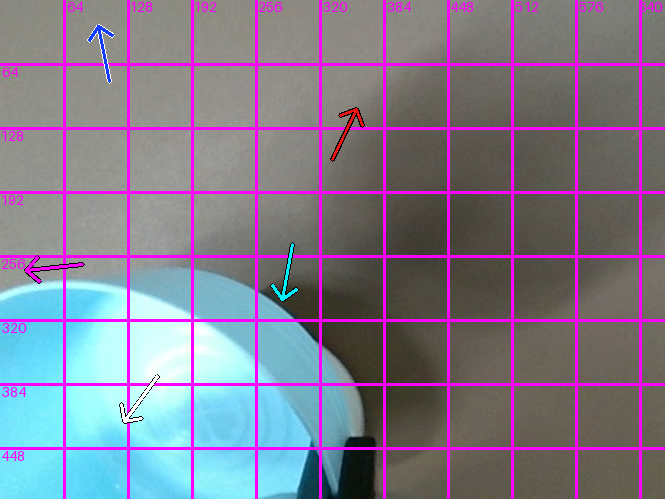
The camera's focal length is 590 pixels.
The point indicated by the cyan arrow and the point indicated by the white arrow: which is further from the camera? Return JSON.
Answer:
{"estimate": "point indicated by the cyan arrow"}
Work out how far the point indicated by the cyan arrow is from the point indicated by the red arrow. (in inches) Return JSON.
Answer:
{"estimate_in": 3.8}
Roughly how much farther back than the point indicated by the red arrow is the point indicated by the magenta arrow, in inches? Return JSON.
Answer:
{"estimate_in": 2.7}
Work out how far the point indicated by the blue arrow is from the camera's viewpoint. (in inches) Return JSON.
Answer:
{"estimate_in": 10.3}
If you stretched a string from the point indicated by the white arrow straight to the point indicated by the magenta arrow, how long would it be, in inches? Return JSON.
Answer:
{"estimate_in": 6.2}
